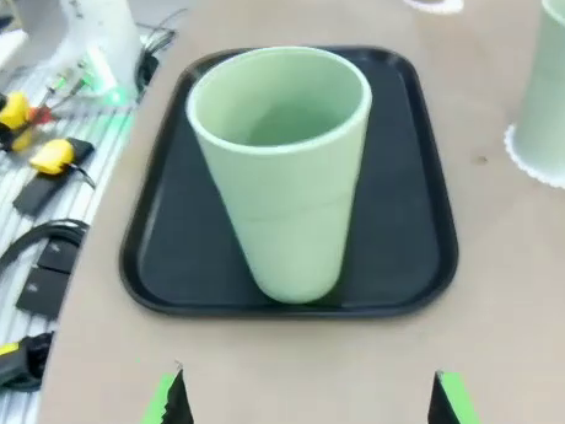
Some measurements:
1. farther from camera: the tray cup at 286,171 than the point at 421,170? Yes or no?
No
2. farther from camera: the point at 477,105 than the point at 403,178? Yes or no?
Yes
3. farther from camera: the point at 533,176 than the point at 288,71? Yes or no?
Yes
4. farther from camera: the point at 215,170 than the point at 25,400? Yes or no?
No
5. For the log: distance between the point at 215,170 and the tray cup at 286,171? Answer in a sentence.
distance from the point at 215,170 to the tray cup at 286,171 is roughly 4.1 cm
